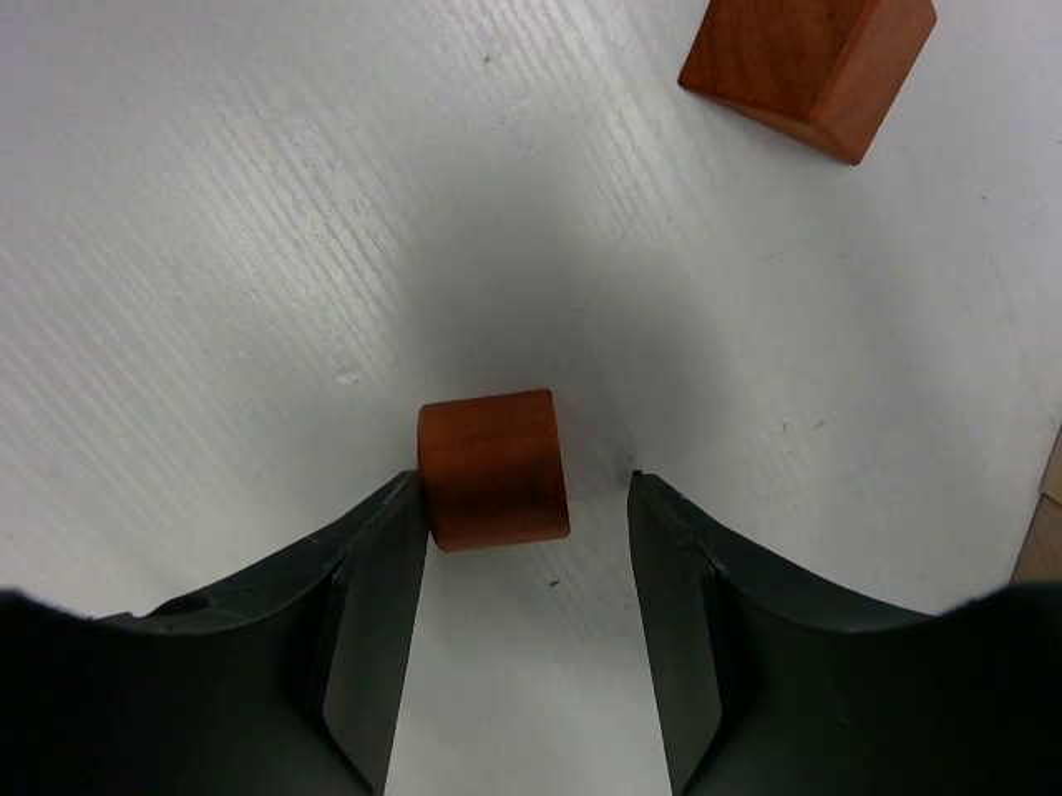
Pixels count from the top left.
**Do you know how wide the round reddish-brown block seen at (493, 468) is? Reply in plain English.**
0.029 m or so.

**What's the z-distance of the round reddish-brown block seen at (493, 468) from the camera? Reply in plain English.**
Roughly 0.134 m.

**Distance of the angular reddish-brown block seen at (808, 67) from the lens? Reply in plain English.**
Roughly 0.107 m from the viewpoint.

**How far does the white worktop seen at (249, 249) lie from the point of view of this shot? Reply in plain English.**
Its depth is about 0.133 m.

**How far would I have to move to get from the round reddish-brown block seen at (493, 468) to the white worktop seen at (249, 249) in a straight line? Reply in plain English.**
My estimate is 0.067 m.

